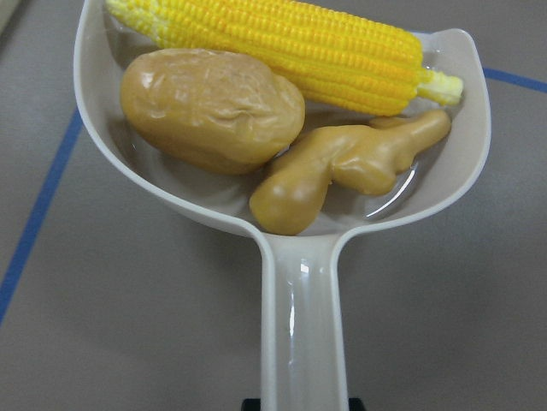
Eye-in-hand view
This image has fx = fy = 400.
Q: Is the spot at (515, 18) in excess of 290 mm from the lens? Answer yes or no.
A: yes
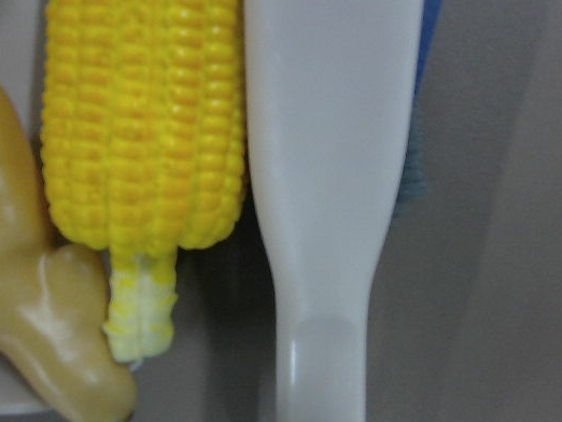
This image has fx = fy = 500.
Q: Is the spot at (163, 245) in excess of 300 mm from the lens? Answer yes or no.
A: no
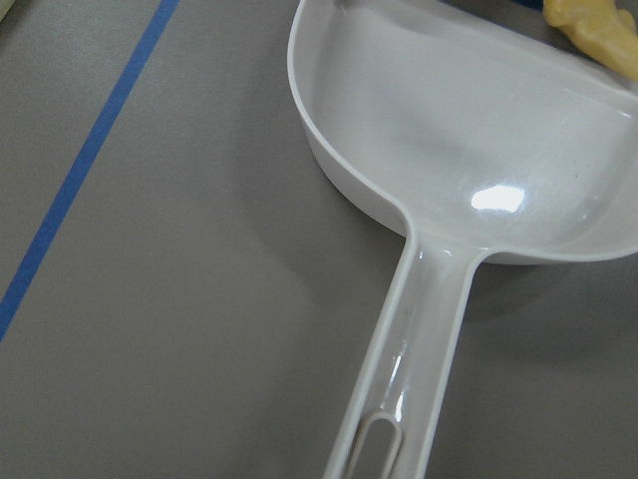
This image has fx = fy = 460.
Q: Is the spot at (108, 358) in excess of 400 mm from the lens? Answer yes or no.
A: no
